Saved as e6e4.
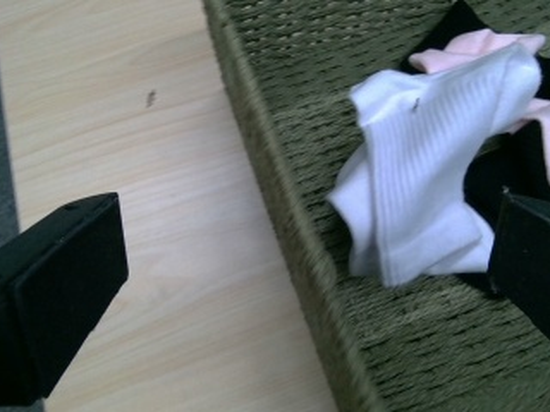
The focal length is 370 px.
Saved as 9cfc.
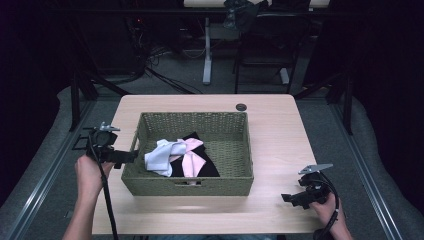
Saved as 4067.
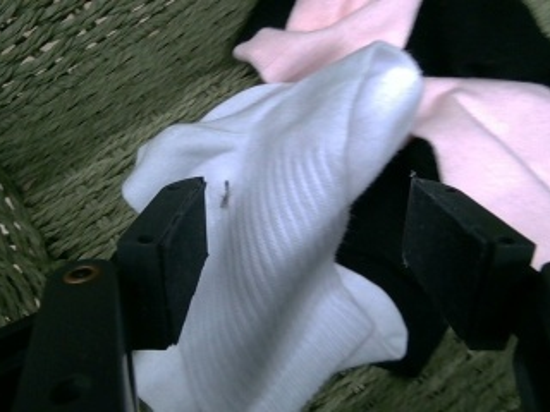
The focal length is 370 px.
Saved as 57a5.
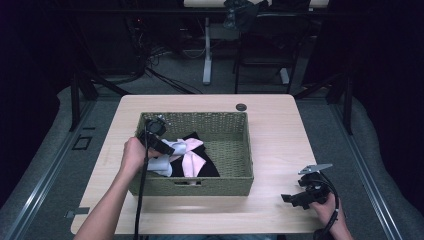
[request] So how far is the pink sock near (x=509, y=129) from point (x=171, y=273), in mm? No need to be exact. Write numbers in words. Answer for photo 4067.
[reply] one hundred forty-eight millimetres
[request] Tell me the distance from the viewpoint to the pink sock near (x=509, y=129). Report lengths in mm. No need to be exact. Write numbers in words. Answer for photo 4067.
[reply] one hundred fifty-two millimetres
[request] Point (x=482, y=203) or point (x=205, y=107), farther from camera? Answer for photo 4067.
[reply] point (x=205, y=107)
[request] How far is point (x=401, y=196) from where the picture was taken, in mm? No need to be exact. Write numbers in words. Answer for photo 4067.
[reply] one hundred sixty-five millimetres
